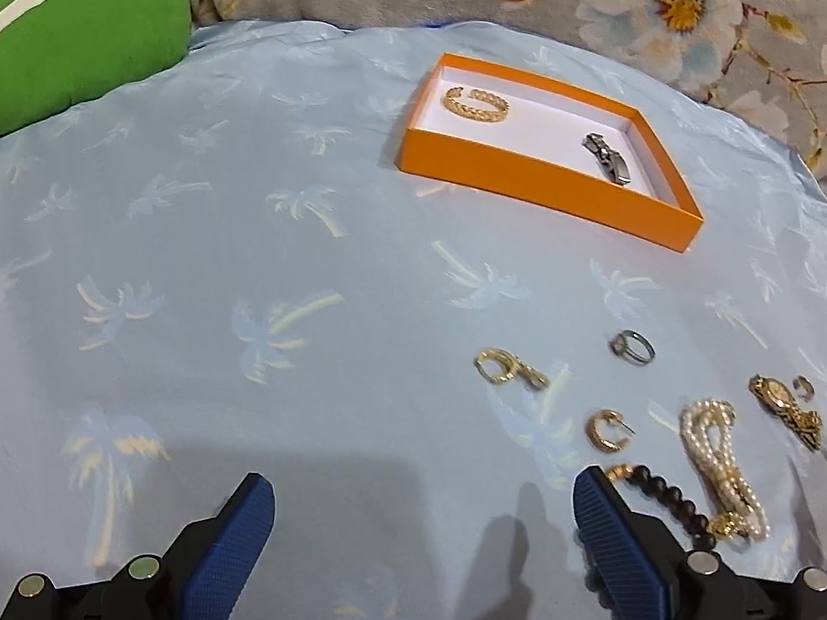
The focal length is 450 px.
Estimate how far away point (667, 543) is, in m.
0.077
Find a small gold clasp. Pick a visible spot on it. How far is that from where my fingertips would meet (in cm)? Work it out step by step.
Where the fingertips would meet: at (419, 468), depth ≈ 13.1 cm
Small gold clasp: at (508, 368), depth ≈ 17.3 cm
Forward = object depth − fingertip depth = 17.3 − 13.1 = 4.2 cm
Right of the fingertips ≈ 3.5 cm
Down from the fingertips ≈ -2.8 cm
Straight-line distance = √(forward² + right² + down²) = √(4.2² + 3.5² + (-2.8)²) = 6.1 cm
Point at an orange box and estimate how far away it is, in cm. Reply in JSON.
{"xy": [537, 184], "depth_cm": 25.4}
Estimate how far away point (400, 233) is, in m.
0.220
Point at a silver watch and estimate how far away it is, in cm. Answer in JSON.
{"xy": [608, 158], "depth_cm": 32.1}
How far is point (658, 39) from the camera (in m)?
0.401
